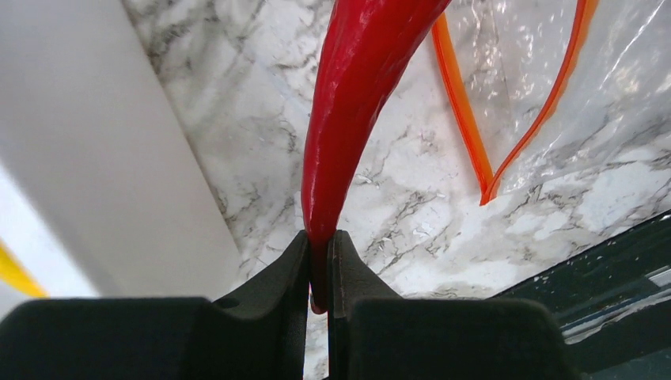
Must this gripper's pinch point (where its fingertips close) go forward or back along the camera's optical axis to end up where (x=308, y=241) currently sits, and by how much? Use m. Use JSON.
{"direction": "back", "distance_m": 0.022}

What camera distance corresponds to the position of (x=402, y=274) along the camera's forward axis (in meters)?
0.28

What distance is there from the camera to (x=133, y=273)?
0.16 m

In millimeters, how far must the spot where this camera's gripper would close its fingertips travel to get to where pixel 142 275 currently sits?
90

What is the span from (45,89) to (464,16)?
0.671 feet

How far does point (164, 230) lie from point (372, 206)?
14.0cm

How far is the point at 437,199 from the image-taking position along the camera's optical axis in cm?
24.9

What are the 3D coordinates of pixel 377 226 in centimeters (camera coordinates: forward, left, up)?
(26.6, -3.0, -2.5)

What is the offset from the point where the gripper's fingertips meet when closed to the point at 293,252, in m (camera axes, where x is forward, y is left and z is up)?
(-0.037, 0.008, 0.000)

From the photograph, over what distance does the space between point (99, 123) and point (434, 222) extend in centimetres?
21.6

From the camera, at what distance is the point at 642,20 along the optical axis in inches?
7.24

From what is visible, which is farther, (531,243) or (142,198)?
(531,243)

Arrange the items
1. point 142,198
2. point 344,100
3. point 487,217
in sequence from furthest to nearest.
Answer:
point 487,217
point 142,198
point 344,100

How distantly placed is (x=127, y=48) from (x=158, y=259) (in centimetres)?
12.6

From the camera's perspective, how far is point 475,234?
0.850ft

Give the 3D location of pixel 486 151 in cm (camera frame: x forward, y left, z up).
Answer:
(22.8, -9.8, 2.9)

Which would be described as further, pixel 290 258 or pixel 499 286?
pixel 499 286

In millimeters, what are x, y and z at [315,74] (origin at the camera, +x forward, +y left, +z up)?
(218, 15, 77)

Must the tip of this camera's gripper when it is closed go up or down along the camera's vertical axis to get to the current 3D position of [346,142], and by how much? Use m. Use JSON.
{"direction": "up", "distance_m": 0.036}

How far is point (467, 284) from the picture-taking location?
0.925ft

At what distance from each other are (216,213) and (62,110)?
0.453ft

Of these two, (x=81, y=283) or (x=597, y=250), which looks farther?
(x=597, y=250)

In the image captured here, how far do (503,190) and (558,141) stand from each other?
0.149 ft

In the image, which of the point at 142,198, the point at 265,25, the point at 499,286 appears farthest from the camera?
the point at 499,286

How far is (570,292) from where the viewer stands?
27.1cm

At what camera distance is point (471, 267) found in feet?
0.90

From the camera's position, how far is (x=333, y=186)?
0.12 metres
